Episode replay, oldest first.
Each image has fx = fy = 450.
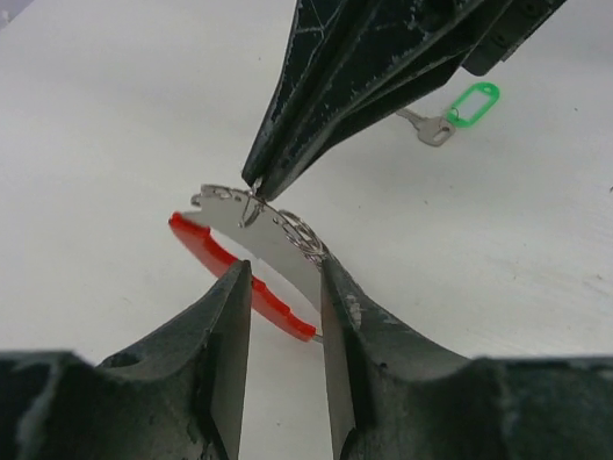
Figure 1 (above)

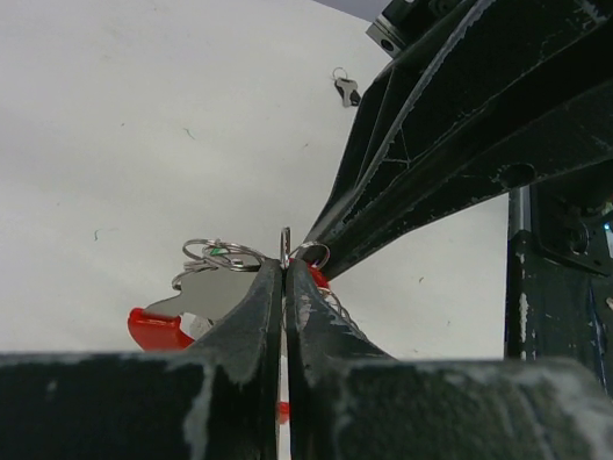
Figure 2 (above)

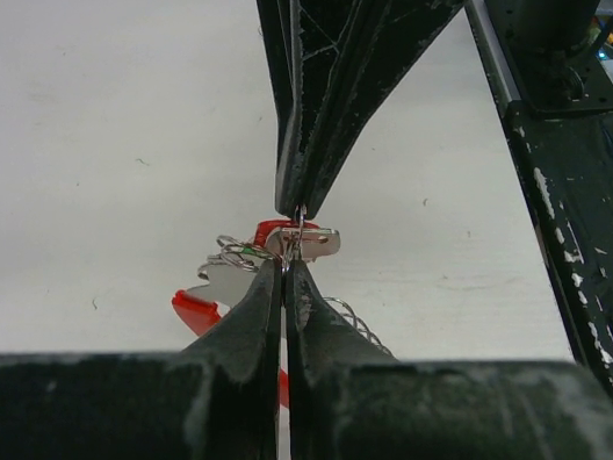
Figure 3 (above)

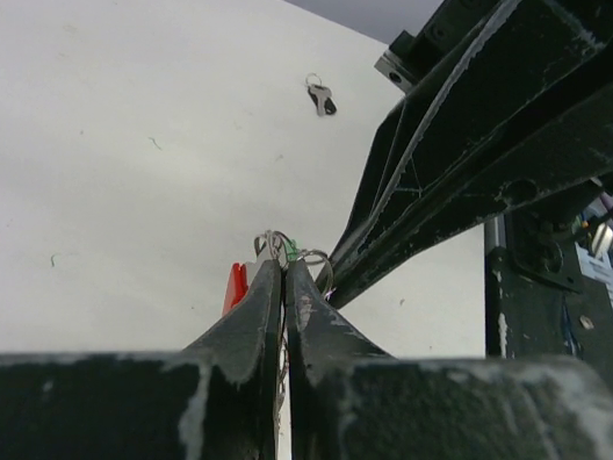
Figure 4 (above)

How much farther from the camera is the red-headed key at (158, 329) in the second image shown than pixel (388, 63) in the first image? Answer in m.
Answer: 0.075
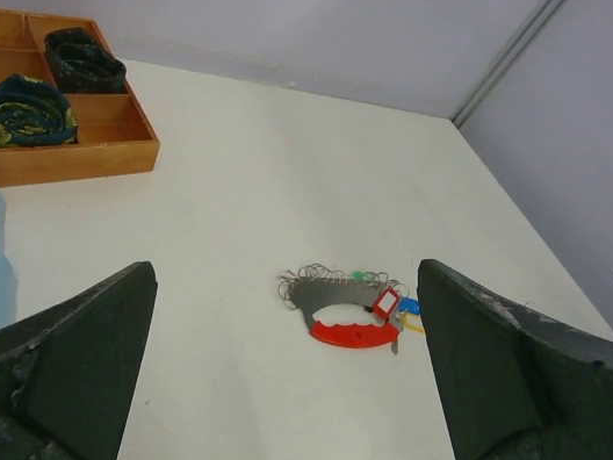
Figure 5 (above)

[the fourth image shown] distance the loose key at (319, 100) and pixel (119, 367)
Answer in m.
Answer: 0.479
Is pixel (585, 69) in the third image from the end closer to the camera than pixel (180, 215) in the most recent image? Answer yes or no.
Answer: Yes.
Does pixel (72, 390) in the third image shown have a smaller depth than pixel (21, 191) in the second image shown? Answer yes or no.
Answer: Yes.
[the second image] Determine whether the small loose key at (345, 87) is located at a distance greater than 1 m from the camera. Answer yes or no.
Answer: No.
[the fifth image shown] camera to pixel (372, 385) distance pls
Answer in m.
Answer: 0.493
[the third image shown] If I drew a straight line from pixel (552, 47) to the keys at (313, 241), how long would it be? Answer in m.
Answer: 0.364
